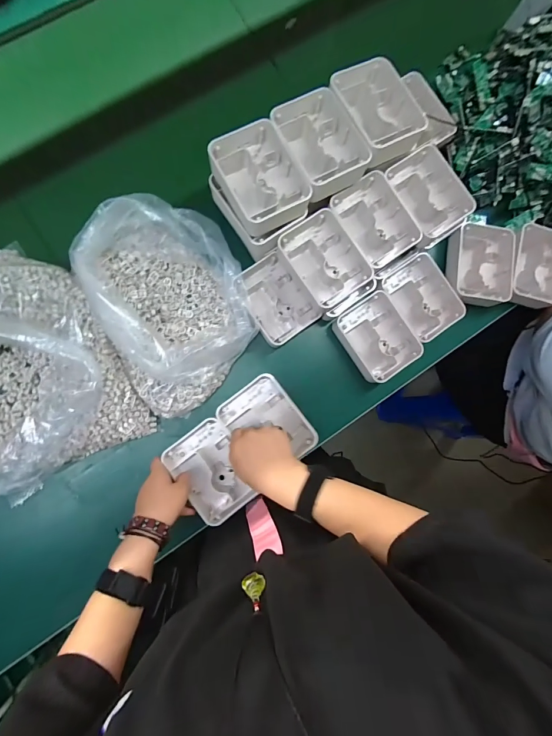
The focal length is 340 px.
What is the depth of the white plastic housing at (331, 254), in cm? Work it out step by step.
Edges: (299, 224), (349, 295)
True size ≈ 13.2 cm
Size in the image = √((349 − 299)² + (295 − 224)²) = 87 px
Distance from the camera = focal length × true size ÷ size in the image = 340 × 13.2 ÷ 87 = 51.6 cm
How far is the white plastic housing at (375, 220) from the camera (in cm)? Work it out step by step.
Edges: (352, 185), (400, 256)
True size ≈ 13.1 cm
Size in the image = √((400 − 352)² + (256 − 185)²) = 86 px
Distance from the camera = focal length × true size ÷ size in the image = 340 × 13.1 ÷ 86 = 51.8 cm
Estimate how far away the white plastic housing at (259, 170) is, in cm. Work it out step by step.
Edges: (233, 131), (287, 223)
True size ≈ 14.7 cm
Size in the image = √((287 − 233)² + (223 − 131)²) = 107 px
Distance from the camera = focal length × true size ÷ size in the image = 340 × 14.7 ÷ 107 = 46.7 cm
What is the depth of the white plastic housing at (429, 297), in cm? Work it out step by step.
Edges: (401, 265), (446, 330)
True size ≈ 13.3 cm
Size in the image = √((446 − 401)² + (330 − 265)²) = 79 px
Distance from the camera = focal length × true size ÷ size in the image = 340 × 13.3 ÷ 79 = 57.2 cm
